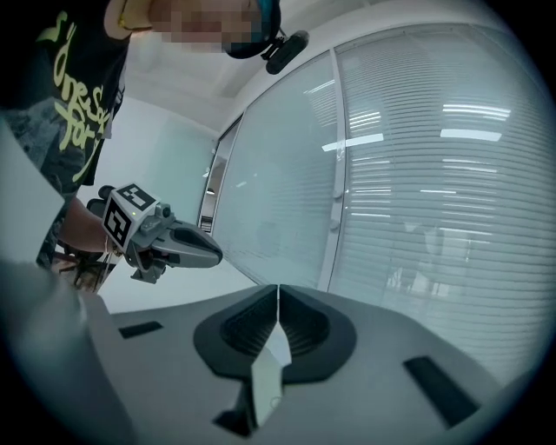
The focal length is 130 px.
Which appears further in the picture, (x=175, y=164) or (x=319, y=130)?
(x=175, y=164)

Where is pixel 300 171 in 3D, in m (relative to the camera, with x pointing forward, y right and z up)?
(0.530, 0.091, 0.211)

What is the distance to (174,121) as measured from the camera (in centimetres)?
141.3

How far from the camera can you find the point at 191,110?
1.50 m

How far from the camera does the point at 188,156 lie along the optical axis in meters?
1.61

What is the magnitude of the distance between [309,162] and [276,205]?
0.23 m

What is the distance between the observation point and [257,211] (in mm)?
659

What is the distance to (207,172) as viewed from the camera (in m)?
1.81

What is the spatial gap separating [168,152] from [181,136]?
1.125 ft

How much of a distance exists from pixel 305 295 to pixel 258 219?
57.0 centimetres

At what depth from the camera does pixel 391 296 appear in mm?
232

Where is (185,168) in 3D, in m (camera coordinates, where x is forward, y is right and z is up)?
(1.585, -1.344, 0.772)

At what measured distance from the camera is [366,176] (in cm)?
34.5

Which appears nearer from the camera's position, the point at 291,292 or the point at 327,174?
the point at 291,292

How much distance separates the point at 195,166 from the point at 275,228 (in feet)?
6.17

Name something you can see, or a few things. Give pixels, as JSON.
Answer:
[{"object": "glass wall", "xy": [416, 174]}, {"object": "white table", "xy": [178, 291]}]

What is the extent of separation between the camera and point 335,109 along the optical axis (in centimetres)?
46.7

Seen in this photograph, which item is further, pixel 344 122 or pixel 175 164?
pixel 175 164
